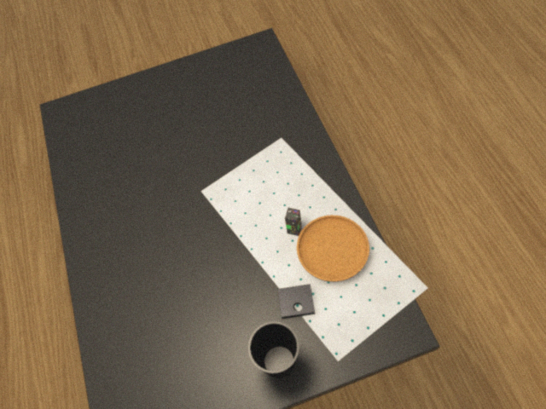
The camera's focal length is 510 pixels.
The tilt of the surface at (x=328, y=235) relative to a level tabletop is 0 deg.
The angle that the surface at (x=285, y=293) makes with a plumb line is 90 deg.
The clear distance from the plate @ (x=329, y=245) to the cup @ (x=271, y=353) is 13 cm.
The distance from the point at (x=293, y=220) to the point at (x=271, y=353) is 25 cm.
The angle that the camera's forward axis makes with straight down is 29 deg.
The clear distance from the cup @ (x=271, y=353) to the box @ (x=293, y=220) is 21 cm.
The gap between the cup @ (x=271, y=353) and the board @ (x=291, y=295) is 5 cm.
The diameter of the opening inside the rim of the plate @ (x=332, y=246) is 13 cm.
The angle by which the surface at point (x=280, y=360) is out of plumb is 90 deg.
